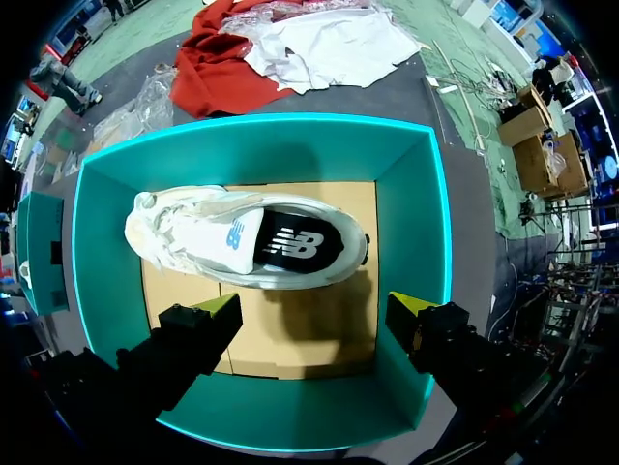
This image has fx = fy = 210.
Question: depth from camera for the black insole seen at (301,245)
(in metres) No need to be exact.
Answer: 0.21

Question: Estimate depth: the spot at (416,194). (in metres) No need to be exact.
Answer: 0.16

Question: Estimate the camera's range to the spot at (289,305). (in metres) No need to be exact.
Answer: 0.24

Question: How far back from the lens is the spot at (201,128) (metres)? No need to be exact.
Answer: 0.12

